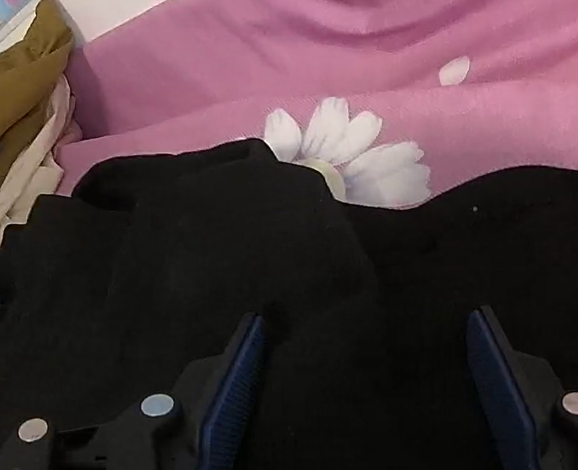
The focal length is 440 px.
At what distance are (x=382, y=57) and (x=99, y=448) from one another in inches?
11.62

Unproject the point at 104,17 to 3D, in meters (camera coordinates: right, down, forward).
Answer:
(-0.192, -0.207, 0.375)

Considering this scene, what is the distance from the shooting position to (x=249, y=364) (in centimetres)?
10.4

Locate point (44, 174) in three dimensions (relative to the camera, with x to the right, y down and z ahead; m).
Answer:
(-0.230, -0.051, 0.364)

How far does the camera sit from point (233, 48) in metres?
0.33

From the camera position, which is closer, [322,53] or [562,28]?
[562,28]

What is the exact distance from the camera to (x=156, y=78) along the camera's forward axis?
38.5cm

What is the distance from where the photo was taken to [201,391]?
0.284 feet

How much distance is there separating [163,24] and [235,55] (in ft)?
0.26

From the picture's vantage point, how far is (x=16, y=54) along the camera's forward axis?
14.91 inches

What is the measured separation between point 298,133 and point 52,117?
0.29m

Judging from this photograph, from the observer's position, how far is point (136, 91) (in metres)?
0.41

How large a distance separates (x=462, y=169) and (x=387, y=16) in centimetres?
15.6

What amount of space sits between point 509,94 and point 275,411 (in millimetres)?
175

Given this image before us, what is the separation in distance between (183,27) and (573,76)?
0.30m

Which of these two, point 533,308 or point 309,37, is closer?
point 533,308

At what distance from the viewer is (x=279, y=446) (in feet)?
0.32

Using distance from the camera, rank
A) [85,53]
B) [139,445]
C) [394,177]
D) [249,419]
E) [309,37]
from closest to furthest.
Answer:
[139,445]
[249,419]
[394,177]
[309,37]
[85,53]

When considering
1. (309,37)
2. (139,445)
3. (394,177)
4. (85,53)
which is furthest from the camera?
(85,53)

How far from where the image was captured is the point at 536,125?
167 millimetres

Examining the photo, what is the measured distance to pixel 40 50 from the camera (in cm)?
38.5

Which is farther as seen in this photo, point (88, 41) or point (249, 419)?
point (88, 41)

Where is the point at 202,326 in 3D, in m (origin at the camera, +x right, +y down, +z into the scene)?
(-0.027, 0.027, 0.130)
